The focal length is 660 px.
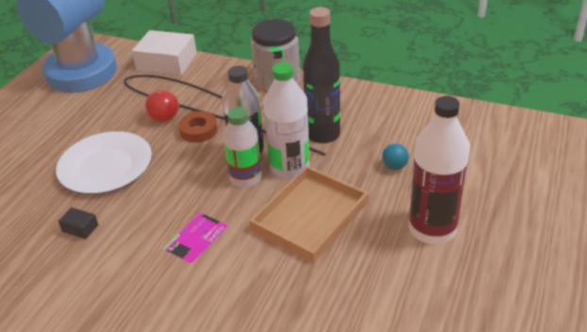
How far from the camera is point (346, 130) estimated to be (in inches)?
44.96

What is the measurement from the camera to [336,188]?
102.6 centimetres

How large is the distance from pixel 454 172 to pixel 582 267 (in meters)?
0.223

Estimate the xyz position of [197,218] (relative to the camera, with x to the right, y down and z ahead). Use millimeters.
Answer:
(-144, 79, 995)

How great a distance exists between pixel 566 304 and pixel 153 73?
858 mm

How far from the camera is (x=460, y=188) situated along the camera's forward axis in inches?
34.64

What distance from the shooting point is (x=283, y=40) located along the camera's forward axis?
1170 millimetres

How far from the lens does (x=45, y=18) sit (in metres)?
1.177

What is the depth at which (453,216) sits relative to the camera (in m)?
0.909

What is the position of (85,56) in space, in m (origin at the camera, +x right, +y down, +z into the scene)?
(-0.402, -0.212, 1.264)

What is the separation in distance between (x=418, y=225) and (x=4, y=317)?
1.876 ft

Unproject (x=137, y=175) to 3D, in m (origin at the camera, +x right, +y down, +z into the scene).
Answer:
(-0.251, 0.014, 1.057)

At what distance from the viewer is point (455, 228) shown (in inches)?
36.73

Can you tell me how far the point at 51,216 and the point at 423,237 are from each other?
1.841 ft

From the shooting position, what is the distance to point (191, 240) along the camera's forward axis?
96.2 cm

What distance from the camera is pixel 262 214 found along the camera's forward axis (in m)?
0.977

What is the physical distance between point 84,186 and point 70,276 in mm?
175

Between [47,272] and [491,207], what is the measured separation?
647mm
